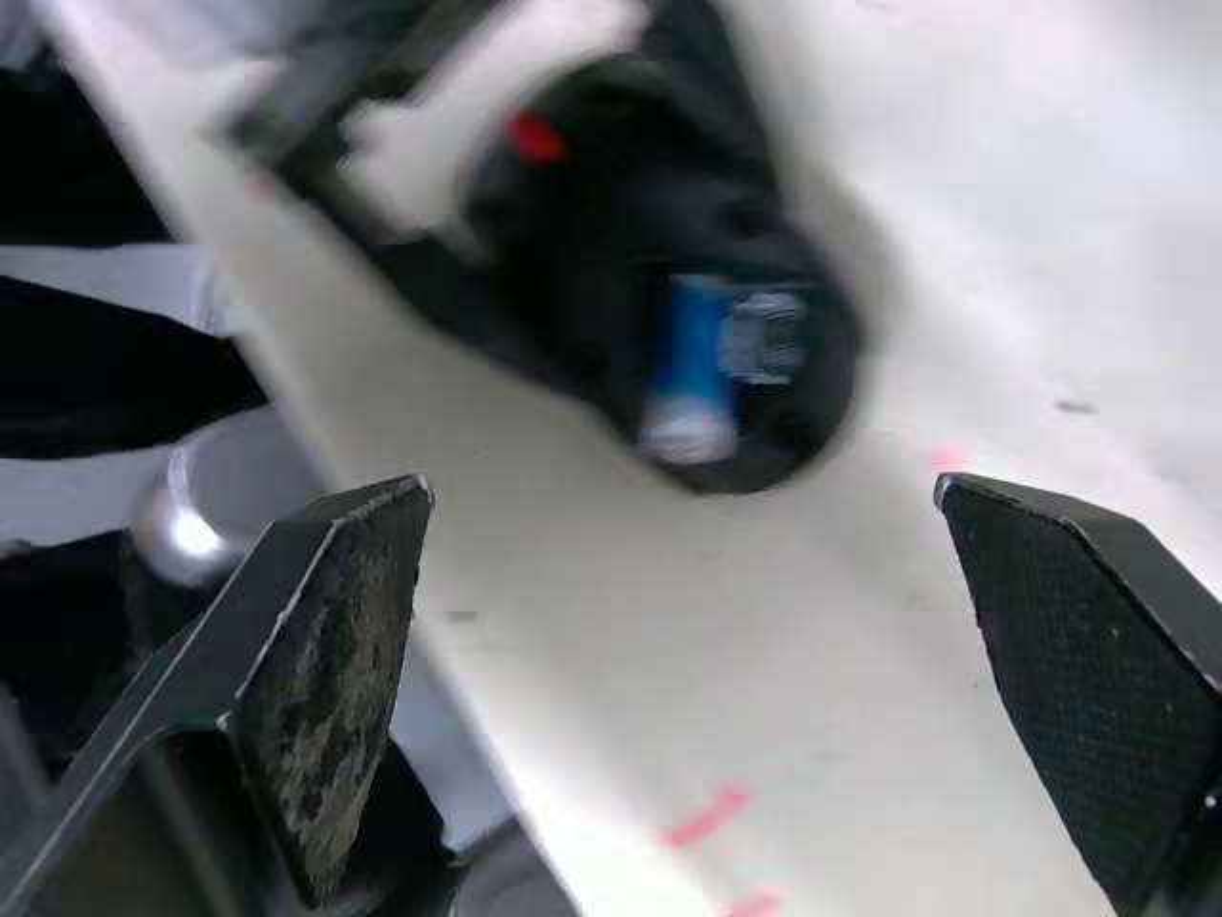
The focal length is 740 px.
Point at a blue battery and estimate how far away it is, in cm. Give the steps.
Position in the image: (690, 428)
Edges: (688, 276), (688, 463)
Size in the image = 463 − 276 = 187 px
Actual size ≈ 3.7 cm
Distance from the camera = focal length × actual size ÷ size in the image = 740 × 3.7 ÷ 187 = 14.6 cm
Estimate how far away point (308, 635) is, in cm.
6.4
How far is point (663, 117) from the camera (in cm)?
15.5
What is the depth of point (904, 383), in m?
0.153
